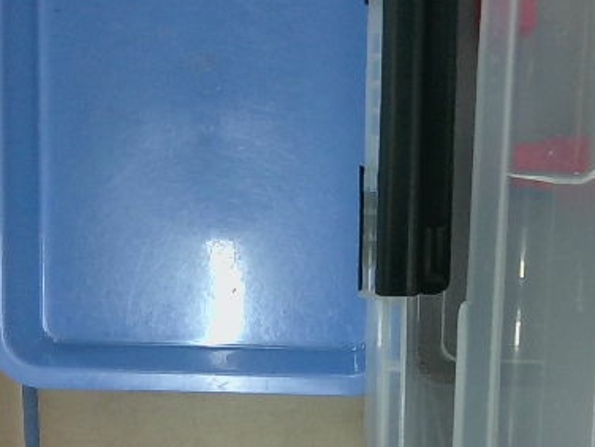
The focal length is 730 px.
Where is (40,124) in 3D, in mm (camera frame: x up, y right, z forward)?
(62, -162, 490)

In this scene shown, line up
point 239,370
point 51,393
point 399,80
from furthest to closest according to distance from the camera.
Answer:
point 51,393, point 239,370, point 399,80

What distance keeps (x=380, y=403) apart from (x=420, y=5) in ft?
0.551

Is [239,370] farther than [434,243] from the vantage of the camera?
Yes

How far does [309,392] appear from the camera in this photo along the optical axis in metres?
0.457

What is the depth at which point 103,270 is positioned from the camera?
491mm

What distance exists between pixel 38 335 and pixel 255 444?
0.512ft

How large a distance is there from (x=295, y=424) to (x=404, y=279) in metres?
0.222

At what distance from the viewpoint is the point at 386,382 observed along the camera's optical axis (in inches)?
12.17

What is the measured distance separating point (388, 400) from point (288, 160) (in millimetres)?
206

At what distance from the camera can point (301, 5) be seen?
468 mm

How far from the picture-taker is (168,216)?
0.484 metres

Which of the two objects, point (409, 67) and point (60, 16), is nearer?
point (409, 67)

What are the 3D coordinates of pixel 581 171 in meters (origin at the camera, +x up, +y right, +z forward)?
(0.024, 0.133, 0.331)

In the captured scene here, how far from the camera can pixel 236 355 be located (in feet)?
1.578

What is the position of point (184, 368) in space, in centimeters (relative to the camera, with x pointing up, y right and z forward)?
(-9.0, -7.0, 46.3)

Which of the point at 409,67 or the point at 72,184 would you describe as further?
the point at 72,184

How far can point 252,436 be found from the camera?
487mm

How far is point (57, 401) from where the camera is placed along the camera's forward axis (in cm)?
49.9

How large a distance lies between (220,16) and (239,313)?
188mm

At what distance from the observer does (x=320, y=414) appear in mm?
481

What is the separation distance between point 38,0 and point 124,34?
57 mm

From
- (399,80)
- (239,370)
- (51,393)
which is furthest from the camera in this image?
(51,393)
